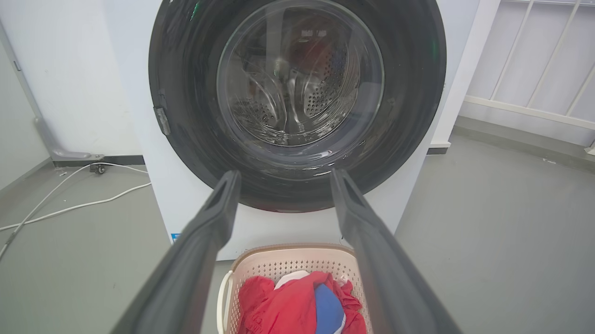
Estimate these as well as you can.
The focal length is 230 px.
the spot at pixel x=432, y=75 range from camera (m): 0.378
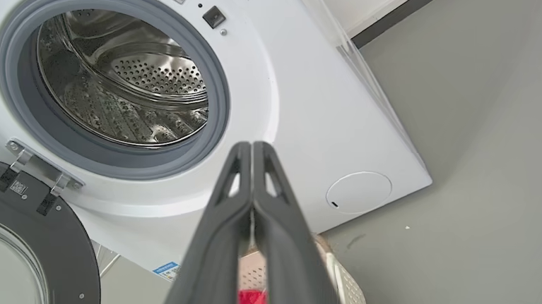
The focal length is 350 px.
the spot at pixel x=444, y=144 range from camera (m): 0.690
